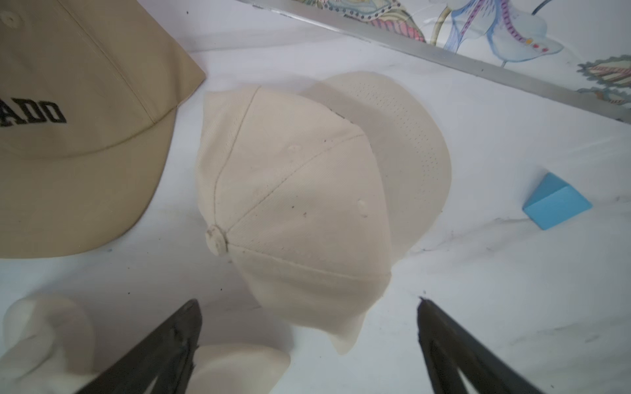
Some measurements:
the blue block @ (556, 200) offset from gripper (L/R) (millimetres; positive means right): 235
the blue block @ (556, 200) forward separation from fingertips along the tool axis (millimetres): 122
